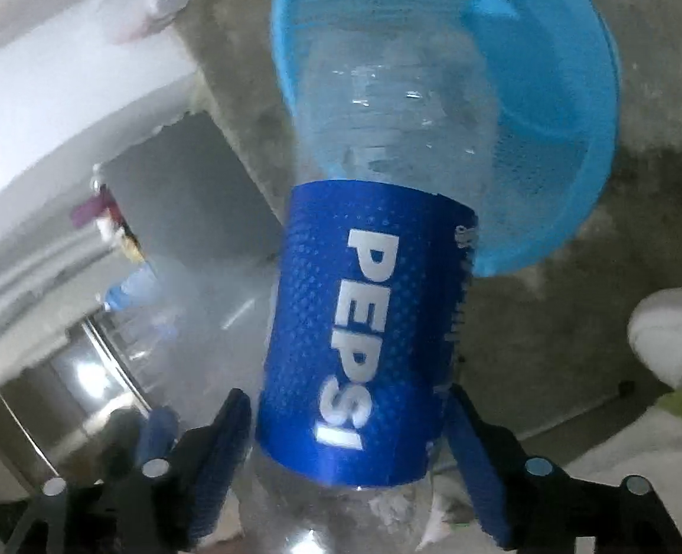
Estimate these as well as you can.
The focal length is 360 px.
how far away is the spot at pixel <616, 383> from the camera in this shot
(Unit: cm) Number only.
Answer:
33.0
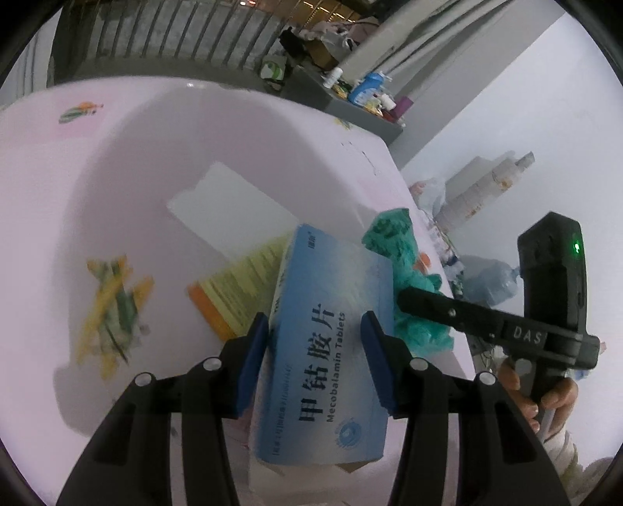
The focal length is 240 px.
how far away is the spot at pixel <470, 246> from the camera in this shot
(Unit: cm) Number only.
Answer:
140.7
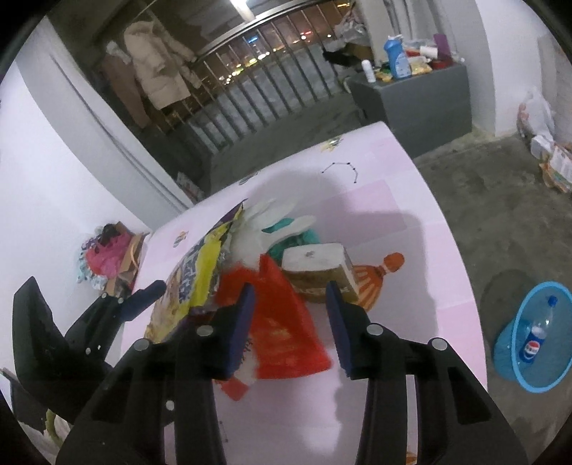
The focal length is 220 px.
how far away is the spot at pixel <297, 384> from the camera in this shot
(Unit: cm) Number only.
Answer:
18.1
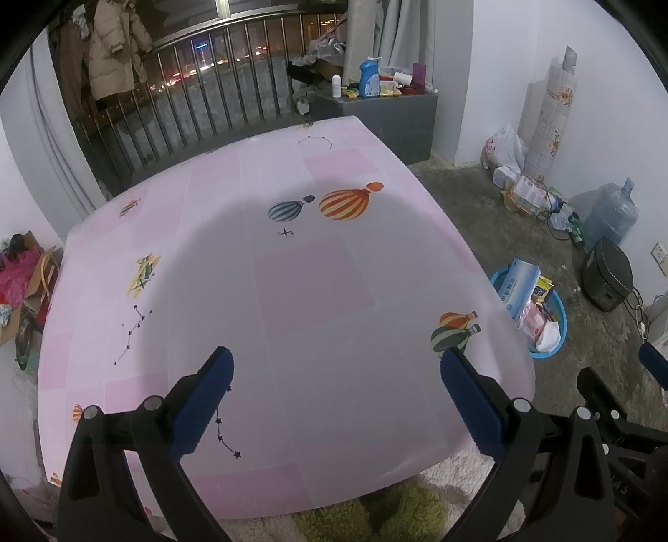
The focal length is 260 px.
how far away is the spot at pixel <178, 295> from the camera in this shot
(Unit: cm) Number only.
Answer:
23.2
